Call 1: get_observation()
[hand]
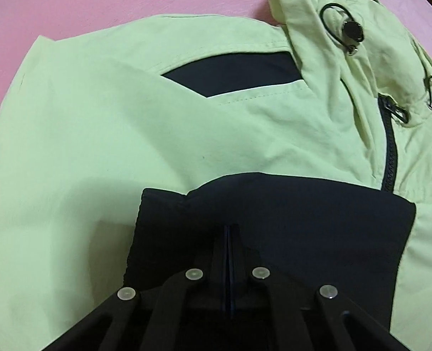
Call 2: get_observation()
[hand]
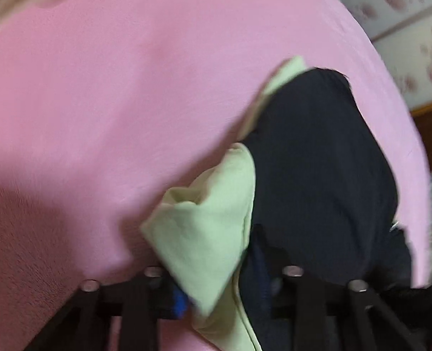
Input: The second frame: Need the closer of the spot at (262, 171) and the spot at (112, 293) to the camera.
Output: The spot at (112, 293) is closest.
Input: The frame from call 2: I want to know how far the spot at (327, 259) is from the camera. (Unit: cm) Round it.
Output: 16 cm from the camera.
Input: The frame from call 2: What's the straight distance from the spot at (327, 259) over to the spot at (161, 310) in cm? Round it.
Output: Estimated: 15 cm.
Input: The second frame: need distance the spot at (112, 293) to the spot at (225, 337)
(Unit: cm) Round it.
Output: I get 8 cm.
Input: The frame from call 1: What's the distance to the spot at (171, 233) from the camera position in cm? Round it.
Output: The depth is 11 cm.
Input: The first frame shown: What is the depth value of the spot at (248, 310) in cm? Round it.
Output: Looks like 7 cm.
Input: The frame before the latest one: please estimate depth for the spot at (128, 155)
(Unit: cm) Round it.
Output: About 14 cm.
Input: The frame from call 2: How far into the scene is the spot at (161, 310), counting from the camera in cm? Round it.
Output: It's roughly 7 cm from the lens.
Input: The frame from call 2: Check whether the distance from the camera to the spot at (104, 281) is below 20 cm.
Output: yes
